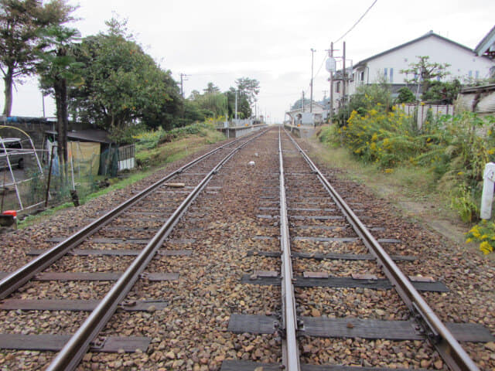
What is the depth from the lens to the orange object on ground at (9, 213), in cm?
577.7
